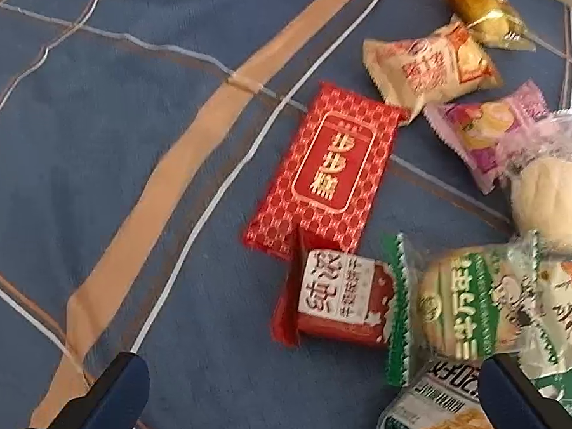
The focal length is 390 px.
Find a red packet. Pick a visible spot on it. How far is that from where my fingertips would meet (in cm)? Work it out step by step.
Where the fingertips would meet: pixel (310, 346), depth ≈ 13.1 cm
Red packet: pixel (332, 168), depth ≈ 21.5 cm
Forward = object depth − fingertip depth = 21.5 − 13.1 = 8.4 cm
Right of the fingertips ≈ 1.2 cm
Down from the fingertips ≈ -7.7 cm
Total distance = √(forward² + right² + down²) = √(8.4² + 1.2² + (-7.7)²) = 11.5 cm
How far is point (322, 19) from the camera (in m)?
0.28
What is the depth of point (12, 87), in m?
0.24
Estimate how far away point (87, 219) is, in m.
0.20
